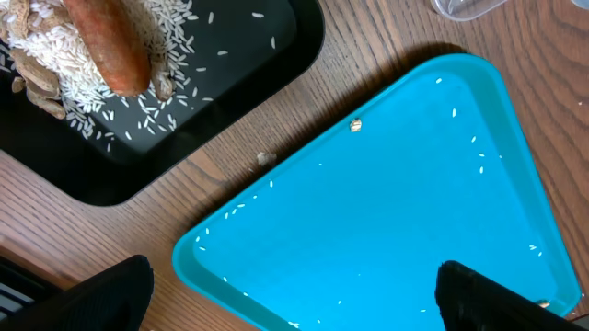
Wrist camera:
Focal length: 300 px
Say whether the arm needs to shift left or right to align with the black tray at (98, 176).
left
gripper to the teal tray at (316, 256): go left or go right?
right
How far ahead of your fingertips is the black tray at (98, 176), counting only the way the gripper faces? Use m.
~0.111 m
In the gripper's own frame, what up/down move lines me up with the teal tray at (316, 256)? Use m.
down 0.133 m
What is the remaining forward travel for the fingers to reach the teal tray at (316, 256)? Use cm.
~15.1 cm
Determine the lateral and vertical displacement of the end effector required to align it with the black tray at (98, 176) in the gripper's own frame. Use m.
left 0.136 m, down 0.024 m
